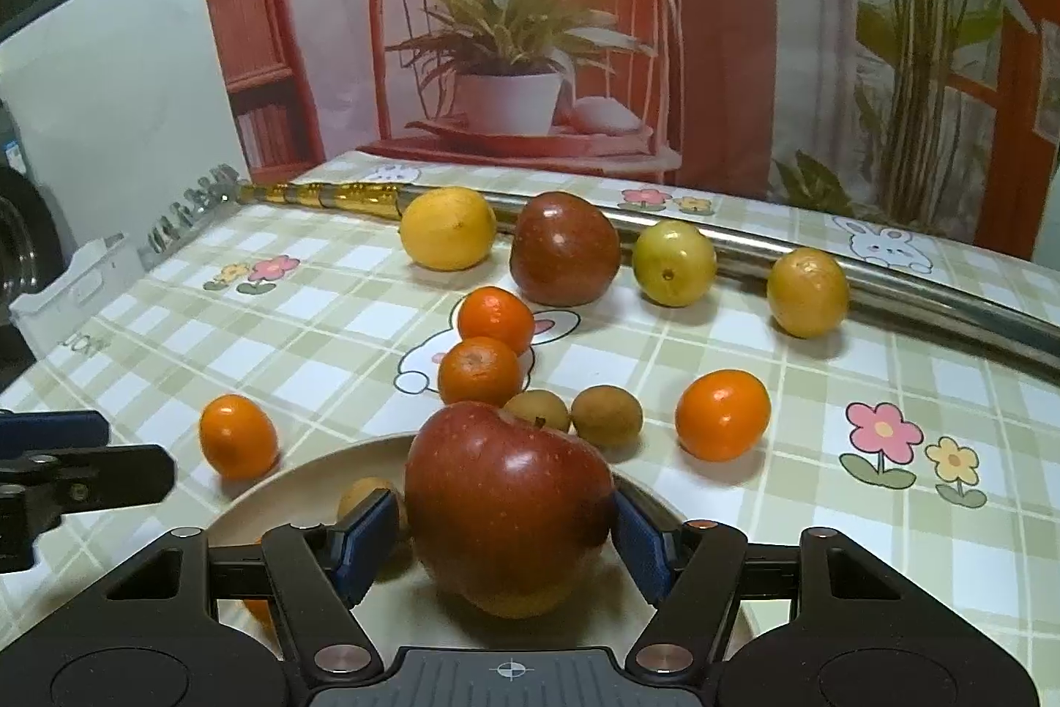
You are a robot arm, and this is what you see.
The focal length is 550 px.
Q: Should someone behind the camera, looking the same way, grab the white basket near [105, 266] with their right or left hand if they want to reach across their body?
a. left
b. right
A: b
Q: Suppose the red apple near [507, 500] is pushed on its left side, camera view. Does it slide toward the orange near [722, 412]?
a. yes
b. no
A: a
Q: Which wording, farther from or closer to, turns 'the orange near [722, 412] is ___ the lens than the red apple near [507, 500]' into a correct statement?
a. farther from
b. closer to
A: a
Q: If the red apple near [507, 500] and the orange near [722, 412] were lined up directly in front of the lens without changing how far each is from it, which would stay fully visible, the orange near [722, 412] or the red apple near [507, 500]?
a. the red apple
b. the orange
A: a
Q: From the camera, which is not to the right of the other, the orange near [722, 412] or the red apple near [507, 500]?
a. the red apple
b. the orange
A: a
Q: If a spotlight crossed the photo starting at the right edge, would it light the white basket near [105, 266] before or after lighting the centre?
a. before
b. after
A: b
